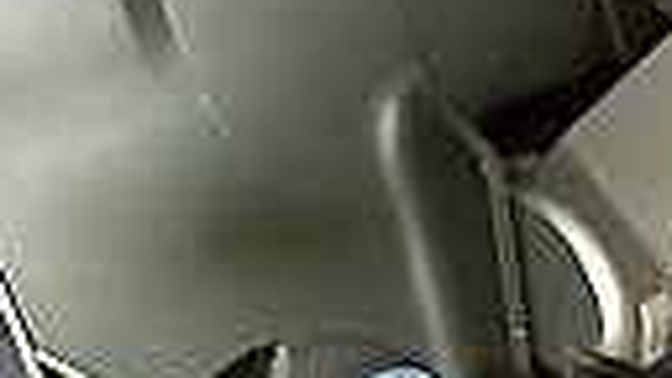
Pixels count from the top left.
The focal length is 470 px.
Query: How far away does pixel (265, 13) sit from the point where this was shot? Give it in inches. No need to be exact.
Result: 9 inches.
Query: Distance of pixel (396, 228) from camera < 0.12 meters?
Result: No.
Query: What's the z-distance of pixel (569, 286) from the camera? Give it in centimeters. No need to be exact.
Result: 24 centimeters.
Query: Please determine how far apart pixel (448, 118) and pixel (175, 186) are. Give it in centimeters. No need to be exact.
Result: 15 centimeters.
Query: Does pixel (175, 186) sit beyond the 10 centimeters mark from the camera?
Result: Yes.
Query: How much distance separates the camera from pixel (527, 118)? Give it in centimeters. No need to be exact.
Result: 33 centimeters.
